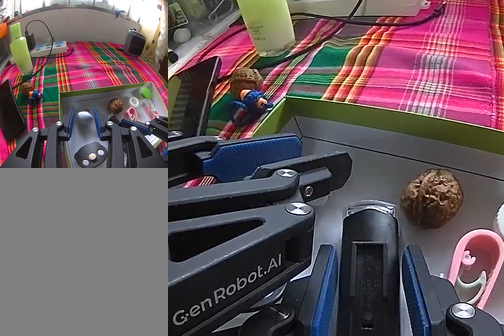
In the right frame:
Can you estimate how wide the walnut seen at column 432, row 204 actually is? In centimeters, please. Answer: 2.9 centimeters wide.
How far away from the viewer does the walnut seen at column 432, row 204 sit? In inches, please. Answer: I'd estimate 5.0 inches.
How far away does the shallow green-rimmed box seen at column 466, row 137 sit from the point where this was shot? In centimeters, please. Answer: 14.2 centimeters.
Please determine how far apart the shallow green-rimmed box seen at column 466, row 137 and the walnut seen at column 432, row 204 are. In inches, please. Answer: It's about 1.6 inches.
